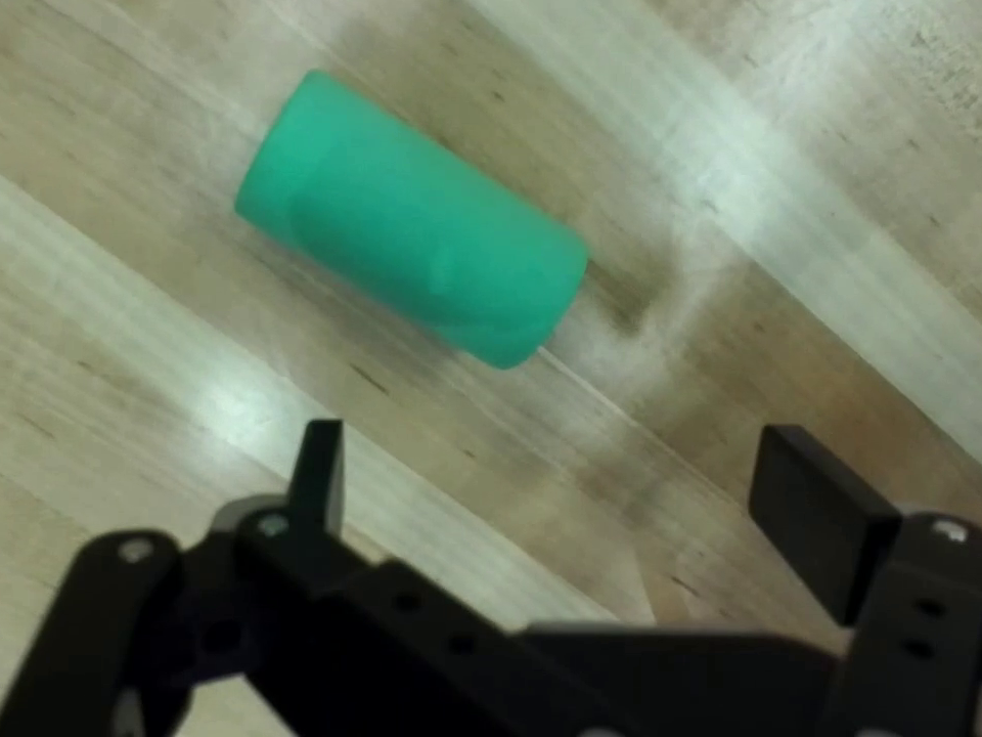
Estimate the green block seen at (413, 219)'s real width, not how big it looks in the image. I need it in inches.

1.4

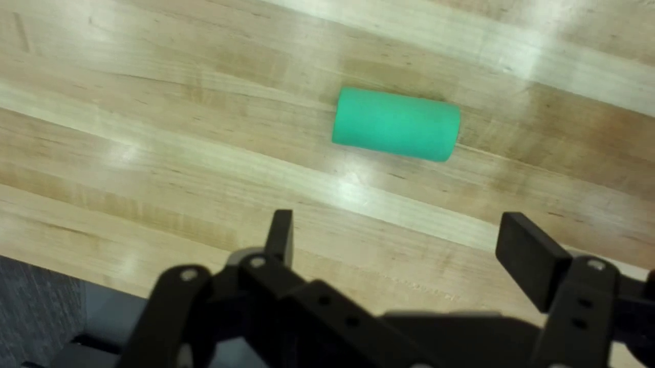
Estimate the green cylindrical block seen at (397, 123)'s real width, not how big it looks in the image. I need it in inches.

1.4

